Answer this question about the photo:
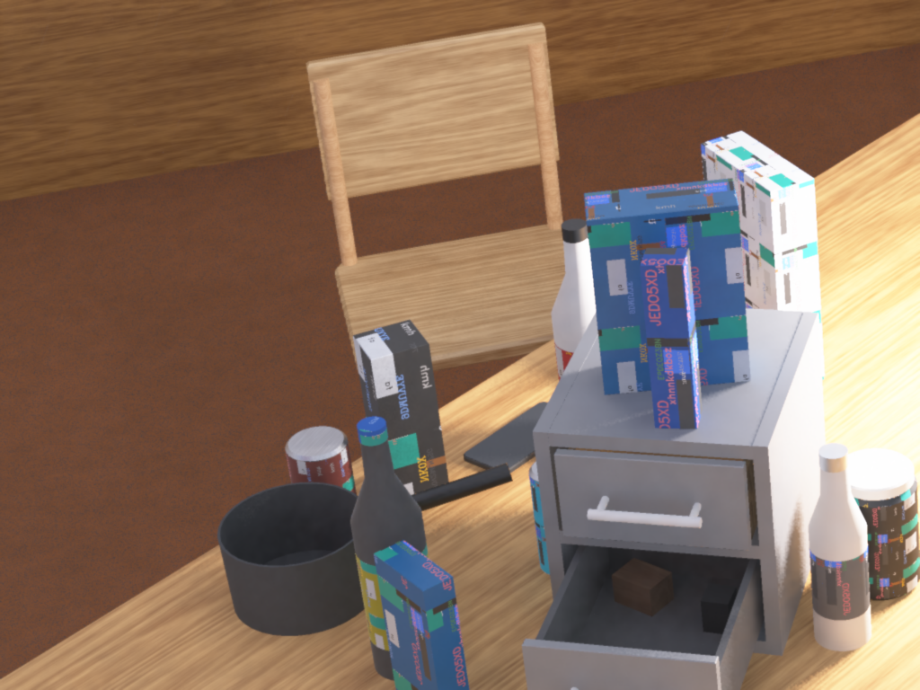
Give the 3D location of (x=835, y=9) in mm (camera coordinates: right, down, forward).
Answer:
(924, -827, 6059)

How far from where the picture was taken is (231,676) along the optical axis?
2681 millimetres

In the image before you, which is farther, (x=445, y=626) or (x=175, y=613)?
(x=175, y=613)

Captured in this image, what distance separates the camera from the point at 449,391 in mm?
4913

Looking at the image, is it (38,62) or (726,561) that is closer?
(726,561)

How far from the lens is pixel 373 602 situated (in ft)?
8.512

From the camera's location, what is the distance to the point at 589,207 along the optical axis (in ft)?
8.268

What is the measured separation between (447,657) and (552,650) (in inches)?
4.30

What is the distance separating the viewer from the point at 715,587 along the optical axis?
261.6 cm

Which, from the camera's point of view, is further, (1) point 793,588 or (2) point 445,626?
(1) point 793,588

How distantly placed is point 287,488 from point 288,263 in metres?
2.688

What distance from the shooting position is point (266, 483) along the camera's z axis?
4.690 meters

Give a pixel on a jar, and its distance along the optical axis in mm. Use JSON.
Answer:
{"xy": [888, 519], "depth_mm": 2602}

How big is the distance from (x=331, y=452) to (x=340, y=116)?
5.063ft

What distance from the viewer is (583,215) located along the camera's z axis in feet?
18.128

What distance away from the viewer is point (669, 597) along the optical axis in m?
2.668

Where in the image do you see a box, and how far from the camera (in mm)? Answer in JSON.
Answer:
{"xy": [712, 274], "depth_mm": 2524}

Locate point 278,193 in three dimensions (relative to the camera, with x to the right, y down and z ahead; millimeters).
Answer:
(-430, -358, 5815)

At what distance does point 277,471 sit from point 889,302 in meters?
1.781
